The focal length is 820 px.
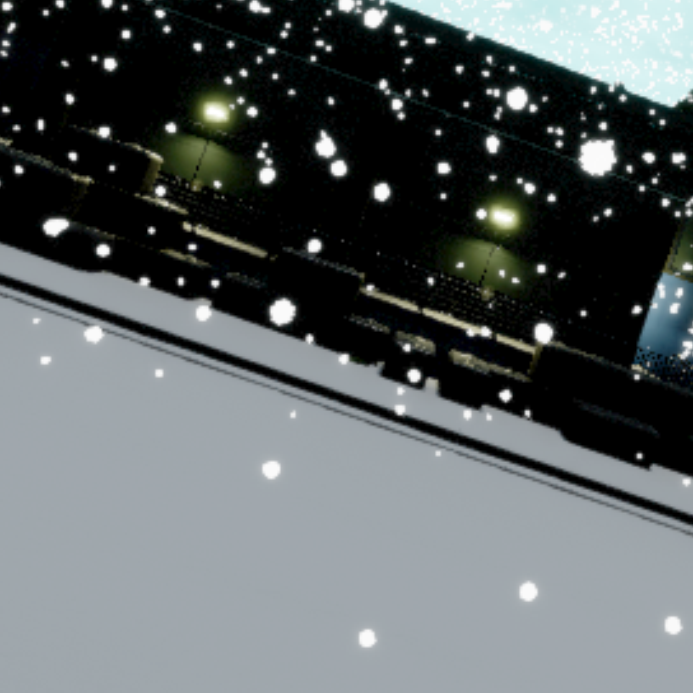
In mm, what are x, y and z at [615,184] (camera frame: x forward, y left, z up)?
(20698, -7265, 4322)

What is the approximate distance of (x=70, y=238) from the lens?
18.6 meters

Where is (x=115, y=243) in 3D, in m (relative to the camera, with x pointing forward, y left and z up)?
(19.60, 5.02, 2.50)

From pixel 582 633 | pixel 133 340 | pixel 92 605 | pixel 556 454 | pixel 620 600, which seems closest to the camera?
pixel 92 605

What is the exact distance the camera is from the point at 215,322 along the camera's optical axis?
18082 millimetres

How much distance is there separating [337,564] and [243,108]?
15.3m

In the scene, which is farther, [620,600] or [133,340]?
[133,340]

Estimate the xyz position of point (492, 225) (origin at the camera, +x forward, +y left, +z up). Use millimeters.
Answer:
(21206, -3964, 3247)

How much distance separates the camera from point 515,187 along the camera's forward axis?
21.0m

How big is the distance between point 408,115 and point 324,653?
53.3 feet

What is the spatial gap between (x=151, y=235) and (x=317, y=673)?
1401cm

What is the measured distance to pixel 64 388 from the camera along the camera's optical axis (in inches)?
464

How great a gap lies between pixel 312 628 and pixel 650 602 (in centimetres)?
531

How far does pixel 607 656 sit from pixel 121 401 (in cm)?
694

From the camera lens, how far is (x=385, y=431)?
1498 centimetres

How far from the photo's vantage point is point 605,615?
993 cm

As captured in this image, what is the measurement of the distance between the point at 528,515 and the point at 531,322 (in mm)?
9471

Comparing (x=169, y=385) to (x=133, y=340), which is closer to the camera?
(x=169, y=385)

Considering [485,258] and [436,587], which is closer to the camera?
[436,587]

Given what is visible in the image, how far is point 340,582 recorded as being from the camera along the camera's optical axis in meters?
8.68

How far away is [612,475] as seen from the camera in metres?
16.3

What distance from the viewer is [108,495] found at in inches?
355

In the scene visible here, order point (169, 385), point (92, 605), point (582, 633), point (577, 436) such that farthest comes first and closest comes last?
point (577, 436), point (169, 385), point (582, 633), point (92, 605)
